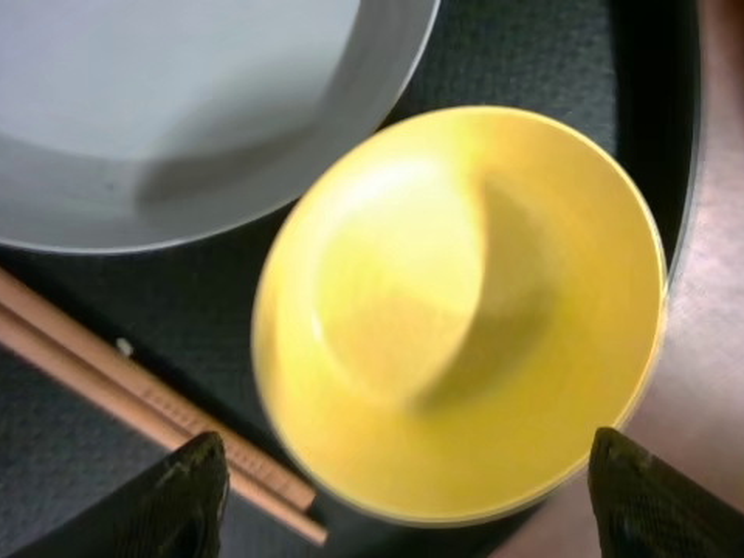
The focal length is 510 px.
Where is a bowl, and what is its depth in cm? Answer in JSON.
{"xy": [456, 310], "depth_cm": 18.5}
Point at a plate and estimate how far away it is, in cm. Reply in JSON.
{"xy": [148, 107], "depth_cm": 14.8}
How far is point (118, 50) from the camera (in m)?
0.142
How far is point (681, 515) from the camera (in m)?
0.064
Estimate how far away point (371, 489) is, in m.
0.147
